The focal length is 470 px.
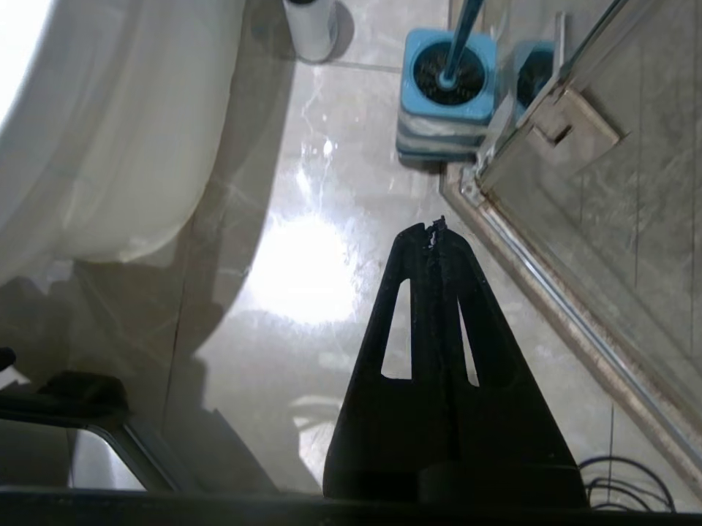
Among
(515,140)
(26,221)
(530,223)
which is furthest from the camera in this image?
(530,223)

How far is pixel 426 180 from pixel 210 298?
351 millimetres

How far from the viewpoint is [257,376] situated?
656mm

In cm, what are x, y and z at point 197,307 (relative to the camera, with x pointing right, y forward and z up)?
(-21.4, 67.2, -6.2)

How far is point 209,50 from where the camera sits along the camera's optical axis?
627mm

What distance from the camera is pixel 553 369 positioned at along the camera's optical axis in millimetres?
637

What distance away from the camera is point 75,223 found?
16.93 inches

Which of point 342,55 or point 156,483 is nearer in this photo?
point 156,483

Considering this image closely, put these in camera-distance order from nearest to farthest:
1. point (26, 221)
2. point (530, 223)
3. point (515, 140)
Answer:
point (26, 221), point (515, 140), point (530, 223)

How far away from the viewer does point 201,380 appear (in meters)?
0.658

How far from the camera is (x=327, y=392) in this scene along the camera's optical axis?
0.650 m

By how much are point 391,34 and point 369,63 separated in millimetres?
58

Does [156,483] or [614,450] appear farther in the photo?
[614,450]

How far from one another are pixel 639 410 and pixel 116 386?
0.679 m

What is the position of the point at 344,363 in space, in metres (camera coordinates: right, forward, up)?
(-0.009, 0.659, -0.140)

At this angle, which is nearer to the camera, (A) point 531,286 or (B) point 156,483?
(B) point 156,483

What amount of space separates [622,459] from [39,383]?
2.655 feet

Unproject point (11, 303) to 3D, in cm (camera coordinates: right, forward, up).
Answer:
(-47.7, 68.8, -5.7)

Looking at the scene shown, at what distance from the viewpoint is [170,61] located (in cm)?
51.1

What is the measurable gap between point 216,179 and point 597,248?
546 mm

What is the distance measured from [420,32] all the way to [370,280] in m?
0.323

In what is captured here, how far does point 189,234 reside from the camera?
685 mm

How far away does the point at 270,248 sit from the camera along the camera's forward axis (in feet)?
2.224
